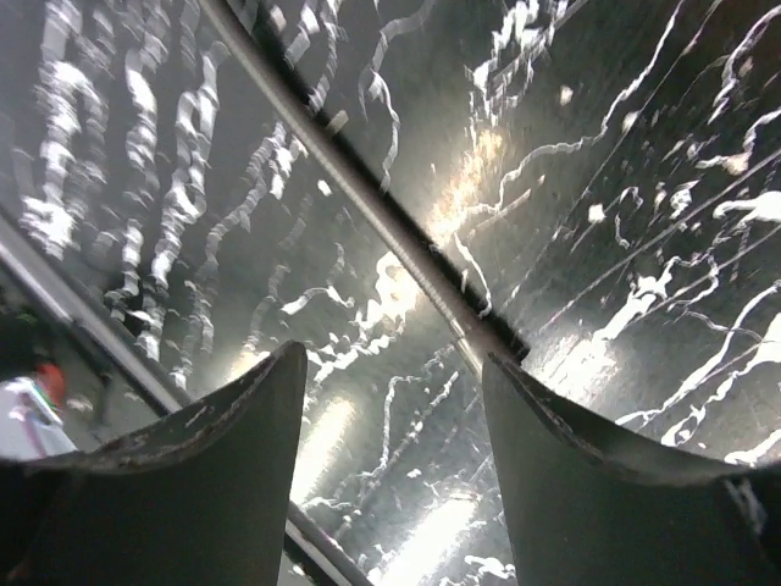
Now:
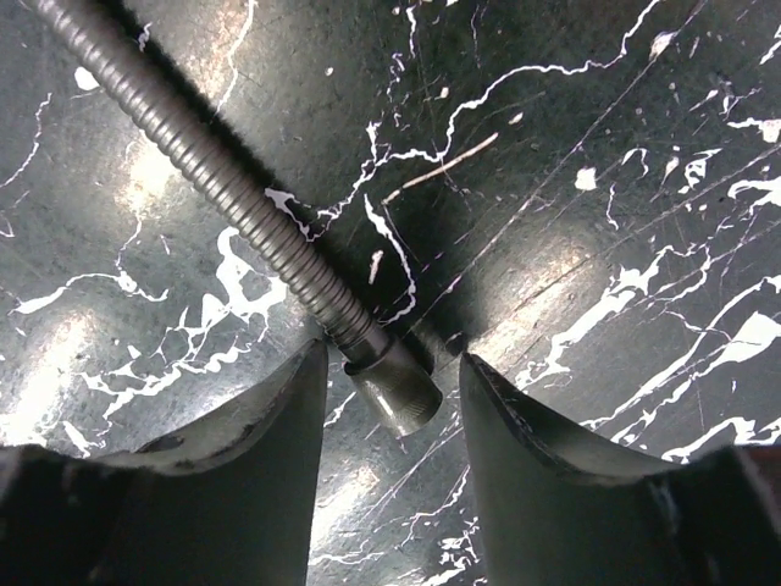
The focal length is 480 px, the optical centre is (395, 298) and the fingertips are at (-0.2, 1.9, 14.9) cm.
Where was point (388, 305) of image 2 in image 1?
[474, 306]
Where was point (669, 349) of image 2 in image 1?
[700, 347]
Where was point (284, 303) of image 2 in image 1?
[415, 307]
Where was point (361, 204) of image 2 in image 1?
[453, 239]
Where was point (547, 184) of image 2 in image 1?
[569, 218]
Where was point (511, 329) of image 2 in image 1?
[561, 326]
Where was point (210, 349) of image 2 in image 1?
[372, 337]
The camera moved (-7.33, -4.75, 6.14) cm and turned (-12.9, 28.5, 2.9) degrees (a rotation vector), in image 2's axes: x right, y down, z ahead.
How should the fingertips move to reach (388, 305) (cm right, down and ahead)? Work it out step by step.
In image 1: (474, 306)
Lens distortion: small
Corrected for the turn = (474, 306) rotated by (12.9, -28.5, -2.9) degrees = (224, 194)
Disparity in x = 224 - 388 = -164 px
Pixels from centre = 224 - 395 = -171 px
Depth = (focal length * move right - pixels from centre * move ahead) / disparity = (480 * (-7.33) - (-171) * 6.14) / (-164) = (-3518.4 - (-1049.94)) / (-164) = -2468.46 / (-164) = 15.1 cm
Right of the camera = (x - centre x) * depth / focal length = (388 - 395) * 15.1 / 480 = -0.2 cm
Down from the camera = (y - centre y) * depth / focal length = (305 - 298) * 15.1 / 480 = 0.2 cm
From the fingertips = (right, down, depth) - fingertips = (-0.2, 0.2, 15.1) - (-0.2, 1.9, 14.9) = (0.0, -1.7, 0.2) cm
Between the fingers? maybe
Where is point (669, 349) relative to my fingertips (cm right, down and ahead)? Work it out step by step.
In image 1: (700, 347)
Lens distortion: small
Corrected for the turn = (700, 347) rotated by (12.9, -28.5, -2.9) degrees = (427, 230)
Disparity in x = 427 - 669 = -242 px
Pixels from centre = 427 - 395 = 32 px
Depth = (focal length * move right - pixels from centre * move ahead) / disparity = (480 * (-7.33) - 32 * 6.14) / (-242) = (-3518.4 - 196.48) / (-242) = -3714.88 / (-242) = 15.4 cm
Right of the camera = (x - centre x) * depth / focal length = (669 - 395) * 15.4 / 480 = 8.8 cm
Down from the camera = (y - centre y) * depth / focal length = (349 - 298) * 15.4 / 480 = 1.6 cm
From the fingertips = (right, down, depth) - fingertips = (8.8, 1.6, 15.4) - (-0.2, 1.9, 14.9) = (9.0, -0.3, 0.5) cm
Between the fingers? no
